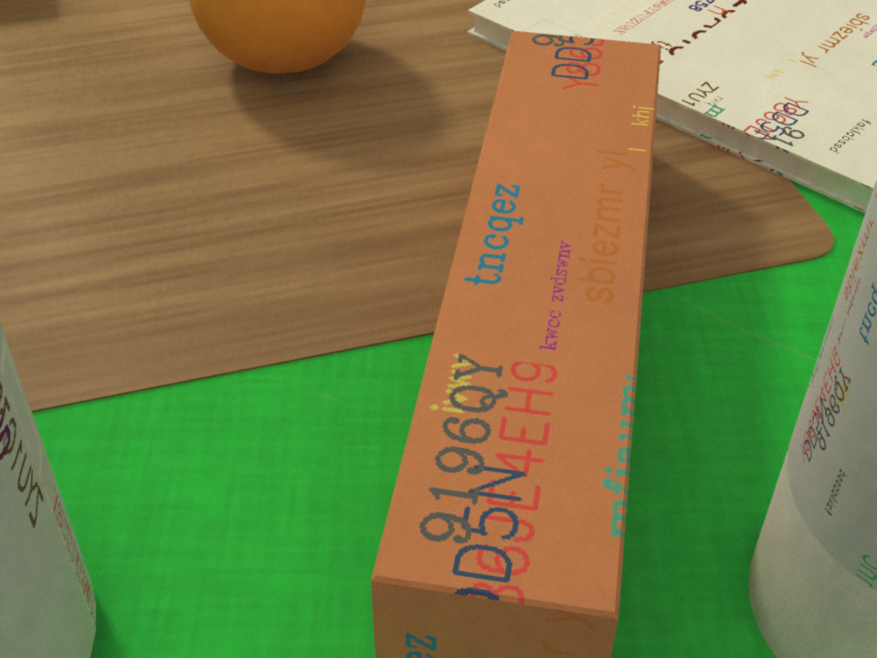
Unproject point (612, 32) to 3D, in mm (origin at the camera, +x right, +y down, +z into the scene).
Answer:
(61, -103, 407)

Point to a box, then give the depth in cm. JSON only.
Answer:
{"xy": [531, 373], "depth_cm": 24.8}

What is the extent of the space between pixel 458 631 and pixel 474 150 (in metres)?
0.191

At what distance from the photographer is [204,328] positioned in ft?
1.025

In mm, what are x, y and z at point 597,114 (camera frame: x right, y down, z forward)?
(43, -58, 318)

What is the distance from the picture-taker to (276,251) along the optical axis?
335 mm

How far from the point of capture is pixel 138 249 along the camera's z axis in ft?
1.102

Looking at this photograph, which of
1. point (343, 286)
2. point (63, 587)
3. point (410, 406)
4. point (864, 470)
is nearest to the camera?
point (864, 470)

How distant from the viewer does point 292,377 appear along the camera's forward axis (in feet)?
0.987

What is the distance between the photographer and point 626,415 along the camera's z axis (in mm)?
240

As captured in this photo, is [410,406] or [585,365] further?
[410,406]

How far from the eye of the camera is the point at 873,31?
0.408 m

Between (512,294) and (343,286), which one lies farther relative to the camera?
(343,286)

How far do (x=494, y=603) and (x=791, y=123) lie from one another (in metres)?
0.219

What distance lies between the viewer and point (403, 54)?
41.3 centimetres

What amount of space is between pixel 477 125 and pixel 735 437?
0.146 metres

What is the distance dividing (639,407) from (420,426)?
0.079 meters

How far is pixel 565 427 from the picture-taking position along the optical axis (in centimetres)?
23.7
